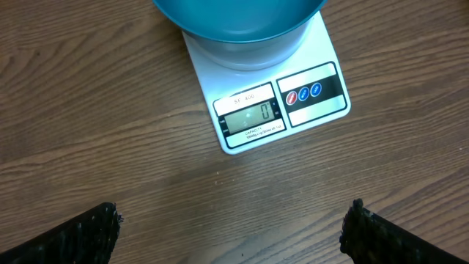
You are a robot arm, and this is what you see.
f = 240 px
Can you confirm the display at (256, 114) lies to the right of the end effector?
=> Yes
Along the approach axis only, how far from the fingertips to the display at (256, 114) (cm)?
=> 17.1 cm
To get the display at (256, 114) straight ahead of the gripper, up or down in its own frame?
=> Down
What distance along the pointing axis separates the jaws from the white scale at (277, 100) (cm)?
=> 17.8 cm
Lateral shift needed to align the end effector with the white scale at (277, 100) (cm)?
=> 4.6 cm to the right
